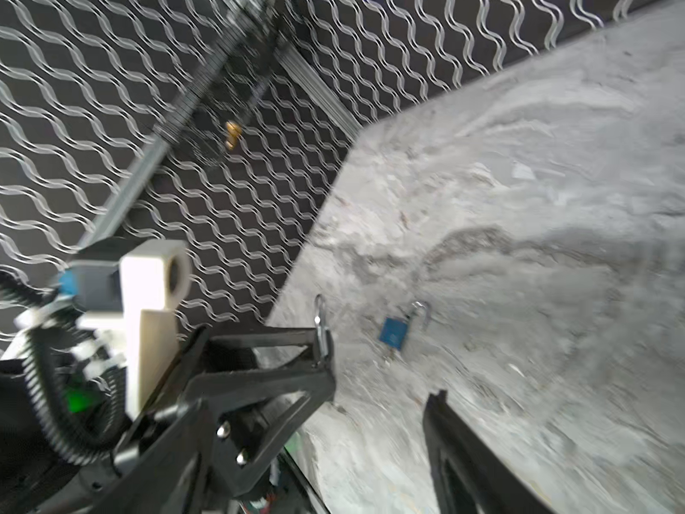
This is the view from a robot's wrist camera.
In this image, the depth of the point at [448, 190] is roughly 49.0 cm.
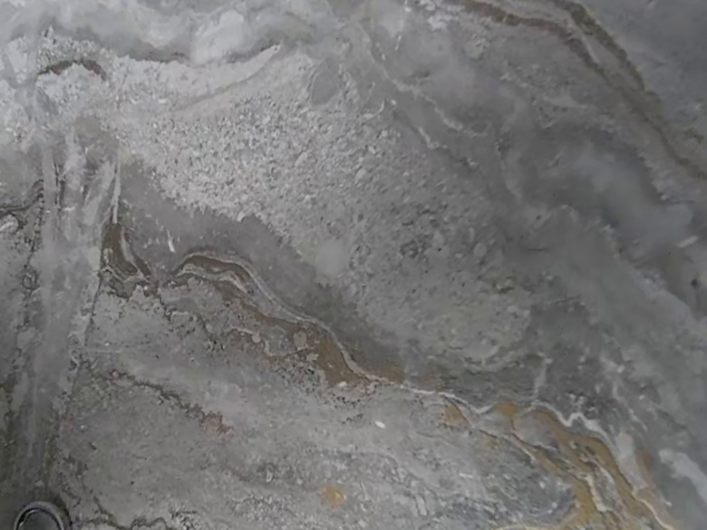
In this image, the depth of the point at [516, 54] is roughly 20.1 cm.
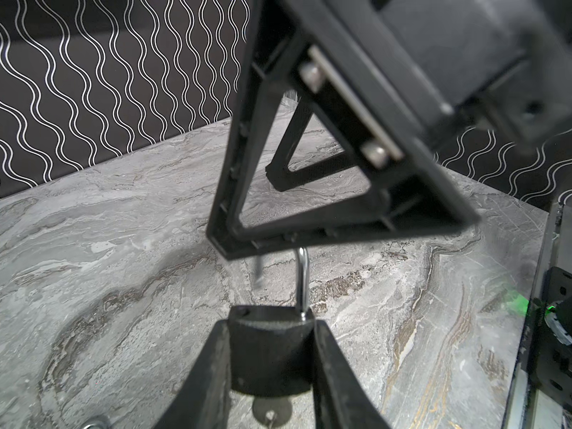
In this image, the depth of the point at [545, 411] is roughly 27.3 cm.
